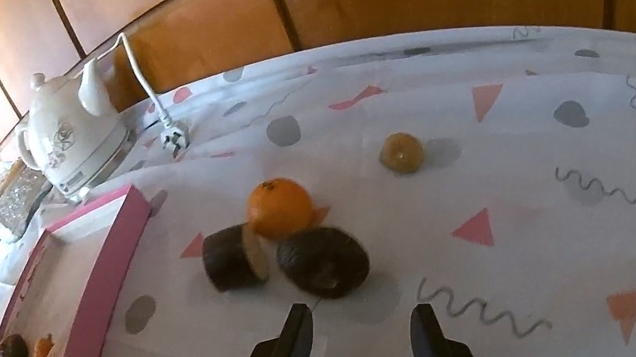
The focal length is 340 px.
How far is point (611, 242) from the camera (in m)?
0.150
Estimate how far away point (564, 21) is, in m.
0.290
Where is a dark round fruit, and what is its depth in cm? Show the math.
Pixel: (323, 261)
Edges: (300, 231), (349, 292)
Apparent span = √((349 − 300)² + (292 − 231)²) = 78 px
True span ≈ 3.8 cm
Distance from the camera = focal length × true span / apparent span = 340 × 3.8 / 78 = 16.6 cm
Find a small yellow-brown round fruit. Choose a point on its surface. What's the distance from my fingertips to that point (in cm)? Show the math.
Where the fingertips would meet: pixel (362, 314), depth ≈ 12.9 cm
Small yellow-brown round fruit: pixel (403, 151), depth ≈ 21.5 cm
Forward = object depth − fingertip depth = 21.5 − 12.9 = 8.6 cm
Right of the fingertips ≈ 2.7 cm
Down from the fingertips ≈ -8.1 cm
Distance = √(forward² + right² + down²) = √(8.6² + 2.7² + (-8.1)²) = 12.1 cm
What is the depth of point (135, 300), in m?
0.199
